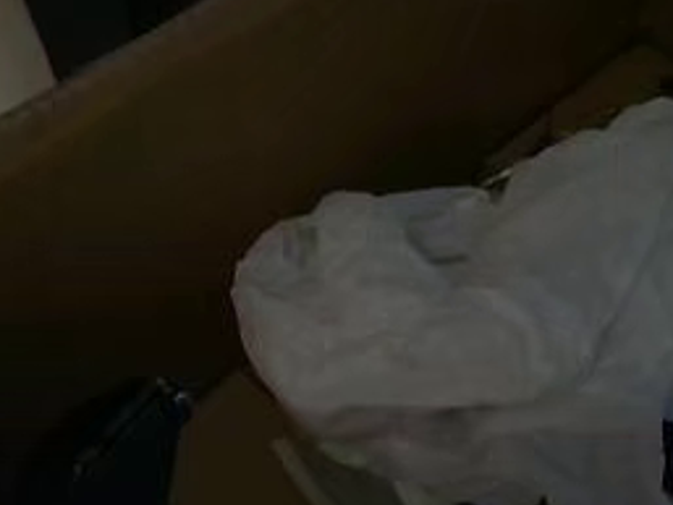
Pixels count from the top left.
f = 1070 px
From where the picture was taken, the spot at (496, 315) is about 32.8 centimetres away.
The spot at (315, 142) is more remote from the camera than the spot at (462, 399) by 10.2 centimetres.
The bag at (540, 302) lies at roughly 33.2 centimetres from the camera.
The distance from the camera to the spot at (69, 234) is 35.0 centimetres.
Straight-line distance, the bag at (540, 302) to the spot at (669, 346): 5.3 centimetres.
